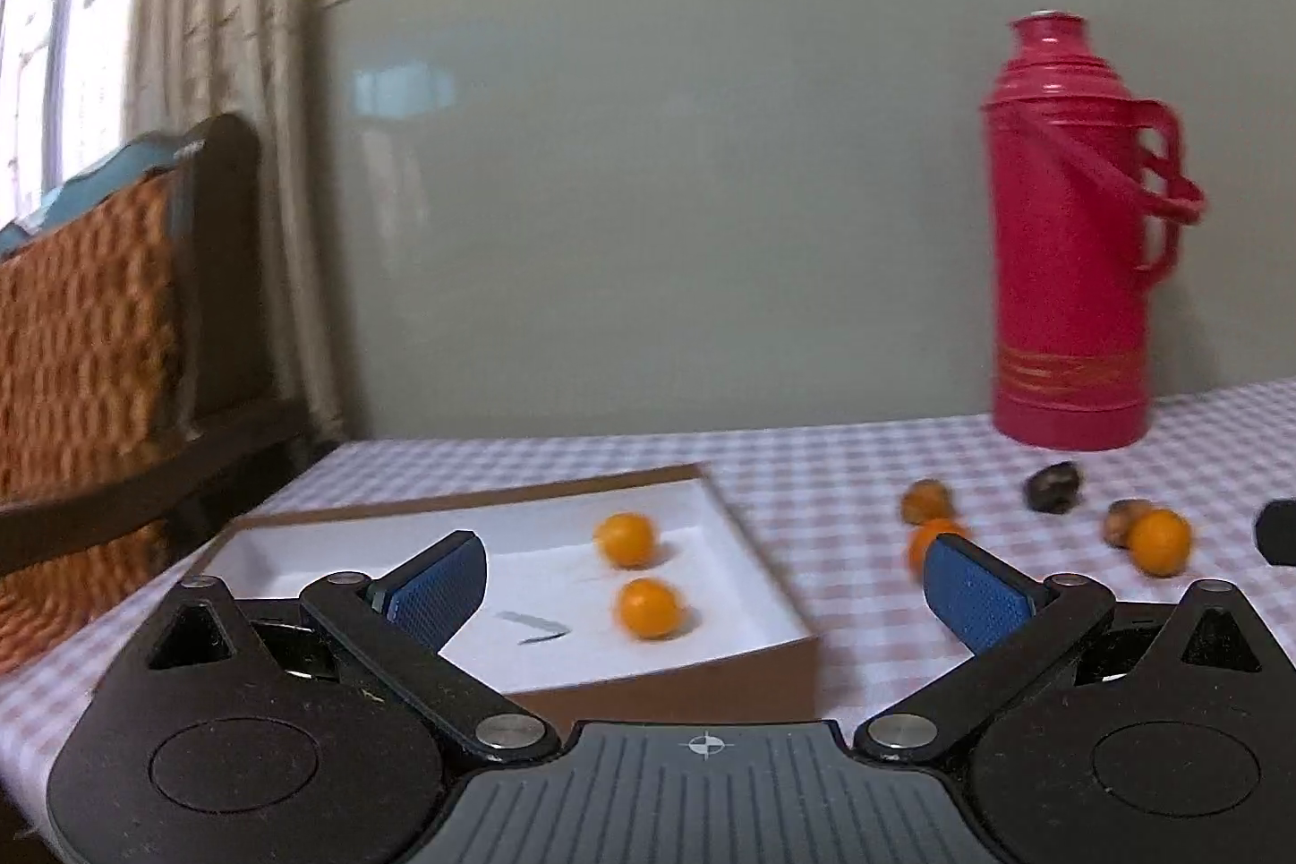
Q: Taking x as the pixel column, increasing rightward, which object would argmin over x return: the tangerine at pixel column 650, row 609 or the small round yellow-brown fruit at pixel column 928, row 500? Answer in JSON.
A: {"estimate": "the tangerine"}
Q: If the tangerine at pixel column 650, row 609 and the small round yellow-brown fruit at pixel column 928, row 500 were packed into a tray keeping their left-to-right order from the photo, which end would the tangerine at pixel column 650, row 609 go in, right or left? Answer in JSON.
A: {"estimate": "left"}
